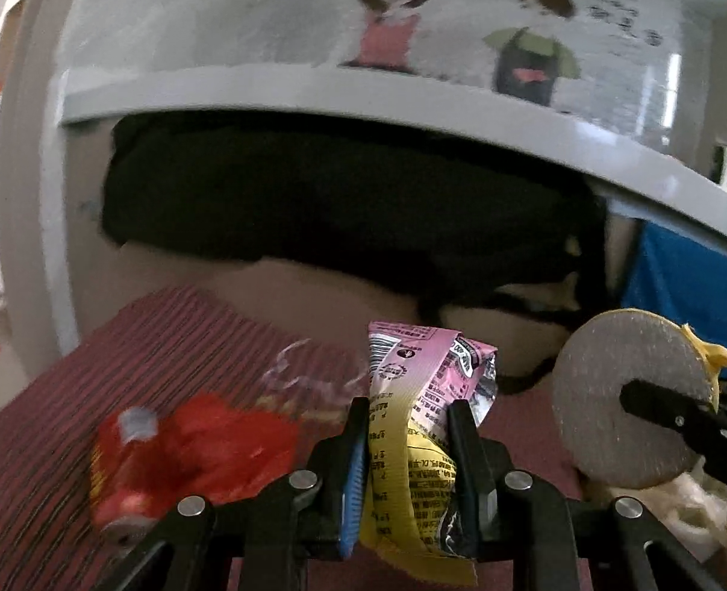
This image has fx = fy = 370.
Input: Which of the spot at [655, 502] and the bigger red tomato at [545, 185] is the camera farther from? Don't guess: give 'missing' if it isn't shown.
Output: missing
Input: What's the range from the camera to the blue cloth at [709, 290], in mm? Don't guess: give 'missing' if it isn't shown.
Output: 319 millimetres
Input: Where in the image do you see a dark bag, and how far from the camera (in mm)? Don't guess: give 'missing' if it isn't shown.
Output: [317, 206], 407 millimetres
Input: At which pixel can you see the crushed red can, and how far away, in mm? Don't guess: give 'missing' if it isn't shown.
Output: [167, 459], 212 millimetres
